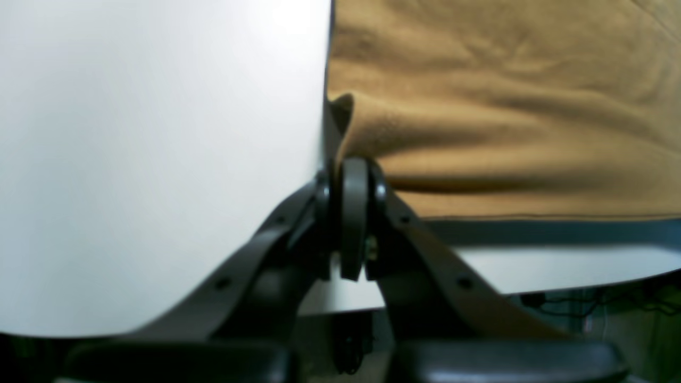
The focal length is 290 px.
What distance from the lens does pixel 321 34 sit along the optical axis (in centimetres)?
13.8

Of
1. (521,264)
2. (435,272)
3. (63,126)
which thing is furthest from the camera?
(521,264)

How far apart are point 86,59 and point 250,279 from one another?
121mm

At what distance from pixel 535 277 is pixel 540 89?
122 millimetres

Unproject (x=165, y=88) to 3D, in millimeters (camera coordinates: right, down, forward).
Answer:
(-76, -45, 121)

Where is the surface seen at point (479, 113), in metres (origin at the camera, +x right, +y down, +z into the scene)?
(0.078, -0.048, 0.169)

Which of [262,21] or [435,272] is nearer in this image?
[435,272]

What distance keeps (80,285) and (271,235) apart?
0.100m

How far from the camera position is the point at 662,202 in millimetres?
221

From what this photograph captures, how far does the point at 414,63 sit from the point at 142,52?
12.8 centimetres

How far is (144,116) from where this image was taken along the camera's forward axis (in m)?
0.120

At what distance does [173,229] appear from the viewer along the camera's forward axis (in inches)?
4.92

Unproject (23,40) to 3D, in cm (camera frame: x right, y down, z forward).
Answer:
(-12.3, -5.9, 10.7)

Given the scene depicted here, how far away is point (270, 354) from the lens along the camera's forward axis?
37 mm

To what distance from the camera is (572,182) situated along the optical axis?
19.1 centimetres

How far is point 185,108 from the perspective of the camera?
0.407 ft

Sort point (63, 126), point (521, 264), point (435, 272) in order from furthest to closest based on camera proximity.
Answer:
point (521, 264)
point (63, 126)
point (435, 272)

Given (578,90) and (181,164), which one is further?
(578,90)

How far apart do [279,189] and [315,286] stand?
51 millimetres

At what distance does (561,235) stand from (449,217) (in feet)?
0.312

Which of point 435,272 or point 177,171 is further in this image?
point 177,171

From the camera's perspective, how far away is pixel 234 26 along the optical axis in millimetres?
127

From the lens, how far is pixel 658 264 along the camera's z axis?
22.7 centimetres
